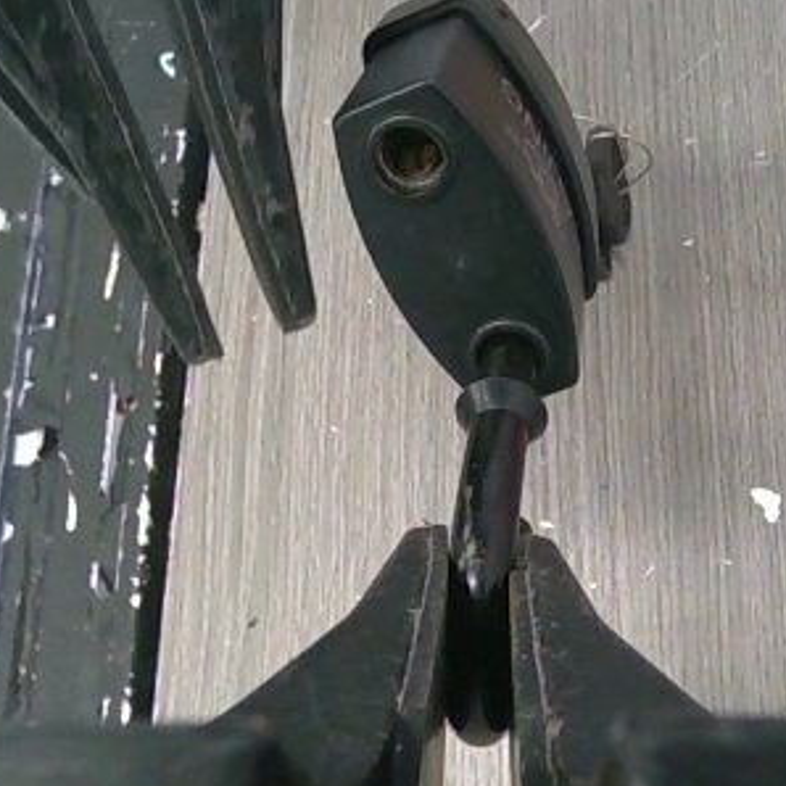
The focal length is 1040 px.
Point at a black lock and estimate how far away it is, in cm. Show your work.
Pixel: (470, 175)
Edges: (364, 49), (581, 317)
Apparent size = √((581 − 364)² + (317 − 49)²) = 345 px
Actual size ≈ 5.0 cm
Distance from the camera = focal length × actual size / apparent size = 1040 × 5.0 / 345 = 15.1 cm
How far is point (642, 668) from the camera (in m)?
0.10
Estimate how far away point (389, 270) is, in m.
0.15
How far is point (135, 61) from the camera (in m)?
0.40
